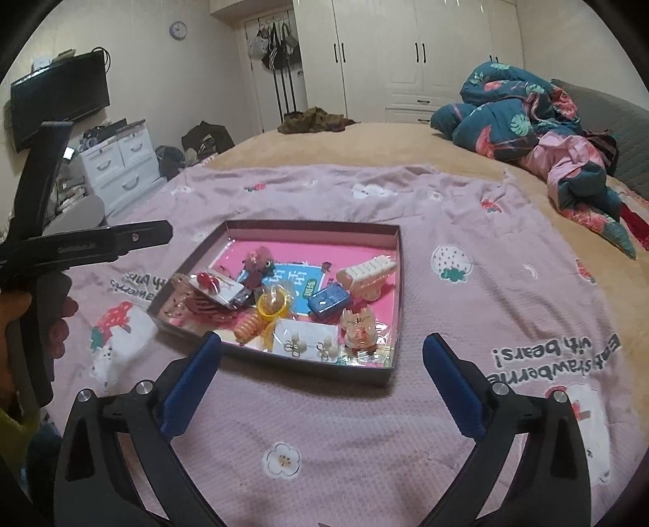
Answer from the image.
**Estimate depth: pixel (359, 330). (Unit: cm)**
About 23.9 cm

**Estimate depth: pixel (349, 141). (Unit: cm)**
About 99.7 cm

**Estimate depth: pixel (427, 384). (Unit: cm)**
About 20.1 cm

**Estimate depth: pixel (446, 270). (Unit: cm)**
About 30.4 cm

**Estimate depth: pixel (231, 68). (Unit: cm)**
About 225.2 cm

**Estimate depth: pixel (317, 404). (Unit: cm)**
About 20.4 cm

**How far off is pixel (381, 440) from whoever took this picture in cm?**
About 16.8 cm

